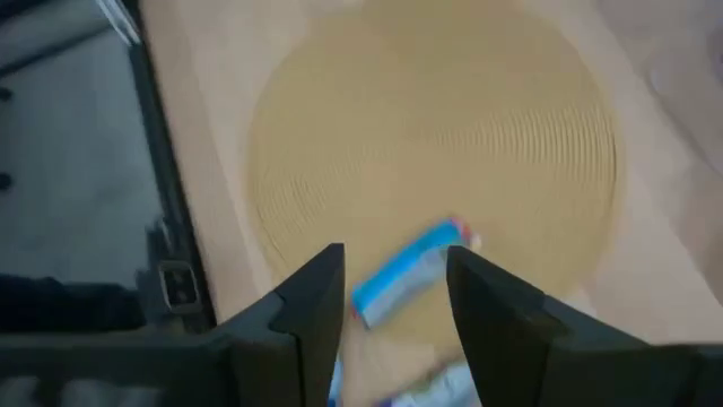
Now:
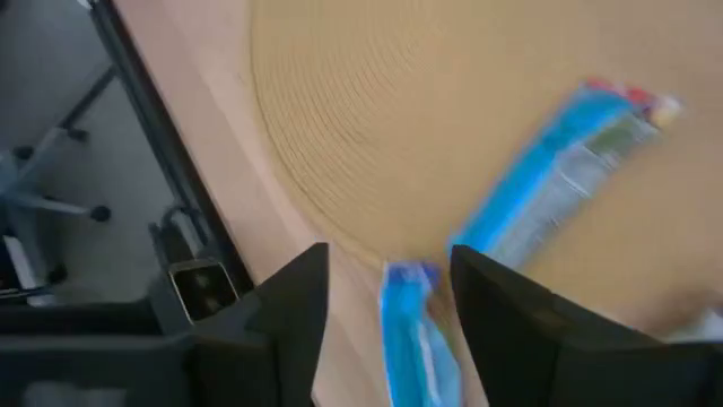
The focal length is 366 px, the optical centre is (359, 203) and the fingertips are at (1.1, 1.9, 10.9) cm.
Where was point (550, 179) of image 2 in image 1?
[418, 266]
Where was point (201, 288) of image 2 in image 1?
[176, 284]
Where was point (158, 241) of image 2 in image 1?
[150, 240]
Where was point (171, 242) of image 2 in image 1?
[159, 243]
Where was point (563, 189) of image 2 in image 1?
[424, 273]
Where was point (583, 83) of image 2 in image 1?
[445, 215]
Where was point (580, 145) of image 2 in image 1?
[437, 249]
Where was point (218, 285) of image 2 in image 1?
[187, 284]
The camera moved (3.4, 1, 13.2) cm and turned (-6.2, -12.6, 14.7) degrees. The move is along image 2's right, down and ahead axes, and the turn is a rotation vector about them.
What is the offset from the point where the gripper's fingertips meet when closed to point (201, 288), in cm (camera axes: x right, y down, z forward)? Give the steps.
Same point in image 1: (176, 284)
Lens distortion: small
With the camera's turn undone = (176, 284) rotated by (6.2, 12.6, -14.7) degrees = (289, 269)
Parallax in x = 289 - 201 = 88 px
Pixels from centre = 289 - 359 = -70 px
Depth = (focal length * move right - pixels from centre * move ahead) / parallax = (366 * 3.4 - (-70) * 13.2) / 88 = (1244.4 - (-924)) / 88 = 2168.4 / 88 = 24.6 cm
Right of the camera = (x - centre x) * depth / focal length = (201 - 359) * 24.6 / 366 = -10.6 cm
Down from the camera = (y - centre y) * depth / focal length = (288 - 203) * 24.6 / 366 = 5.7 cm
From the fingertips = (right, down, depth) - fingertips = (-10.6, 5.7, 24.6) - (1.1, 1.9, 10.9) = (-11.7, 3.8, 13.7) cm
Is that point where the fingertips would close? no
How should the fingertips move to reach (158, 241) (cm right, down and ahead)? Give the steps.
Same point in image 1: (150, 240)
Lens distortion: small
With the camera's turn undone = (150, 240) rotated by (6.2, 12.6, -14.7) degrees = (256, 236)
Parallax in x = 256 - 158 = 98 px
Pixels from centre = 256 - 359 = -103 px
Depth = (focal length * move right - pixels from centre * move ahead) / parallax = (366 * 3.4 - (-103) * 13.2) / 98 = (1244.4 - (-1359.6)) / 98 = 2604 / 98 = 26.6 cm
Right of the camera ~ -14.8 cm
Down from the camera ~ 2.8 cm
From the fingertips = (right, down, depth) - fingertips = (-14.8, 2.8, 26.6) - (1.1, 1.9, 10.9) = (-15.9, 0.9, 15.7) cm
Is that point where the fingertips would close? no
